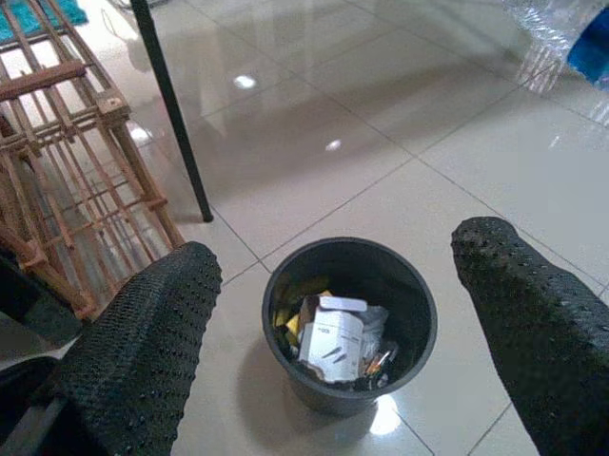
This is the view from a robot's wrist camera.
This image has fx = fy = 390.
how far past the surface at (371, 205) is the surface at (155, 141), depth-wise about 15.2 cm
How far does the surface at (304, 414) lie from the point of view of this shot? about 68.7 cm
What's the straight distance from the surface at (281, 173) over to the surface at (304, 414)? about 59.1 cm
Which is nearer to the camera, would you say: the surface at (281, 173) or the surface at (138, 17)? the surface at (138, 17)
